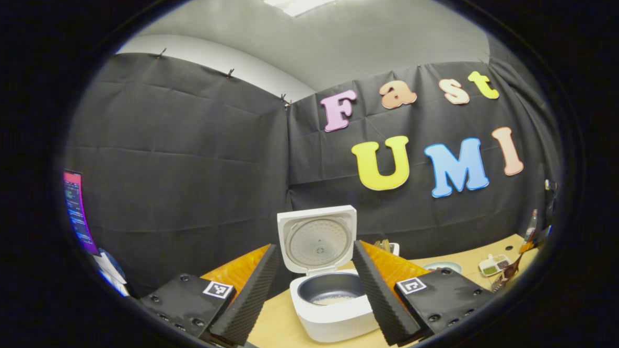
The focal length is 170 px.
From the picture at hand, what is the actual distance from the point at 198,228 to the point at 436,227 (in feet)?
3.907

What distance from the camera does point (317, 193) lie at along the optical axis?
1099mm

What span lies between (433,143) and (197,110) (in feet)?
4.278

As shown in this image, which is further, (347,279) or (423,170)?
(423,170)

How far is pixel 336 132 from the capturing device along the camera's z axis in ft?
3.590

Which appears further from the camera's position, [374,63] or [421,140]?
[374,63]

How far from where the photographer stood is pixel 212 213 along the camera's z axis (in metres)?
0.728

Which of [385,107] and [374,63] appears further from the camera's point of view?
[374,63]

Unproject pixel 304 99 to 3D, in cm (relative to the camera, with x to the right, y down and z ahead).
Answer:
(-4.3, -75.9, 135.7)

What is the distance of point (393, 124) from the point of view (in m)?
0.851

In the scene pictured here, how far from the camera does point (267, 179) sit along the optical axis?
1106 mm

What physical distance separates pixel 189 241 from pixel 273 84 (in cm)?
243.7

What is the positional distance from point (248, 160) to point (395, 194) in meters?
0.897

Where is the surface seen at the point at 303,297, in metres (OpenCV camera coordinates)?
(-0.019, 0.401, 0.351)

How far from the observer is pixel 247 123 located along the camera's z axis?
3.428 ft

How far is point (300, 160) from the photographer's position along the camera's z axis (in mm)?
1247

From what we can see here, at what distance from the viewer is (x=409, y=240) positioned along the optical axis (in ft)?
2.321

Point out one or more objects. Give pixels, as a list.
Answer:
- lit screen (77,206)
- white rice cooker (336,311)
